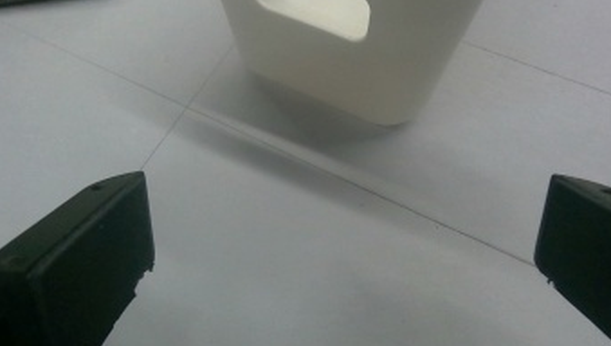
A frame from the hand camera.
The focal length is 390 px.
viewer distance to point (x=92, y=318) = 0.066 m
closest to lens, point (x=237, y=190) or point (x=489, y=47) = point (x=237, y=190)
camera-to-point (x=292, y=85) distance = 0.170 m
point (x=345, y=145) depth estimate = 0.171 m
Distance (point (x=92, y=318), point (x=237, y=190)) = 0.100 m
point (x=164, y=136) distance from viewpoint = 0.175 m
